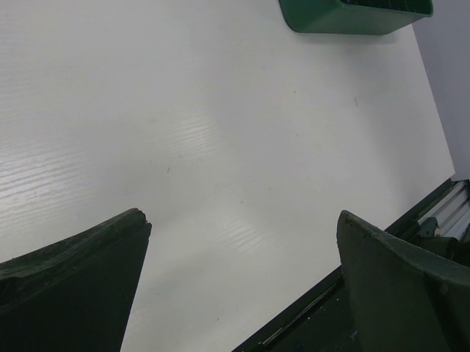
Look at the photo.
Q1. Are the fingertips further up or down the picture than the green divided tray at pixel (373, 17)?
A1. The fingertips are further down in the picture.

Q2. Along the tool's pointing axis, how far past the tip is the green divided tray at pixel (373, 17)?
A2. Only counting the approach direction, the green divided tray at pixel (373, 17) is forward of the fingertip plane by 15.6 in.

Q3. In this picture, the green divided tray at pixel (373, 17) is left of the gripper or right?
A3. With respect to the fingers, the green divided tray at pixel (373, 17) is located on the right.

